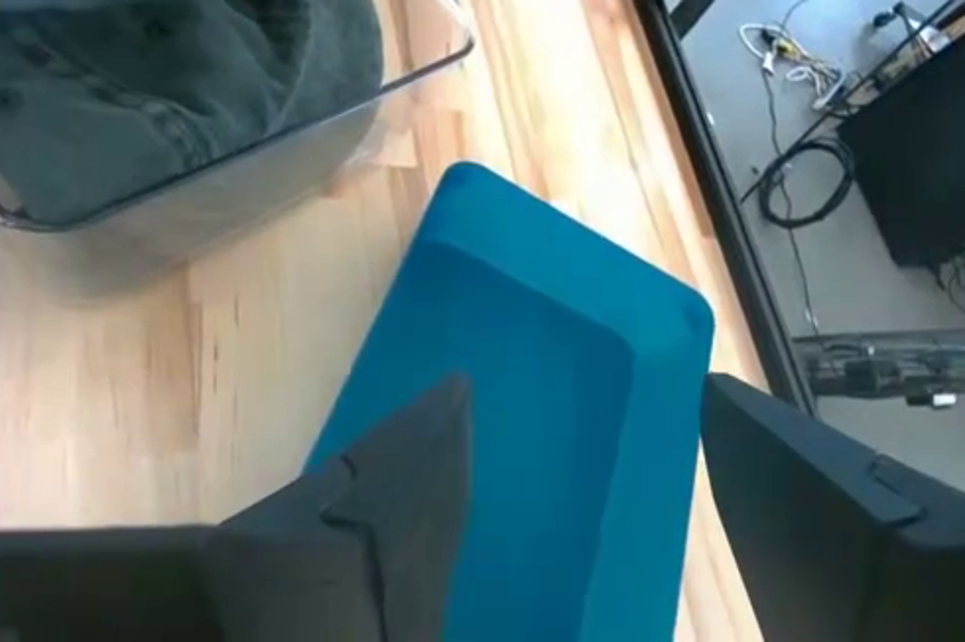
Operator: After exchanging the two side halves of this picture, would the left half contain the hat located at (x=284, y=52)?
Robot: no
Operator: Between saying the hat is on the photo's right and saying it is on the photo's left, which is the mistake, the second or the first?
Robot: the first
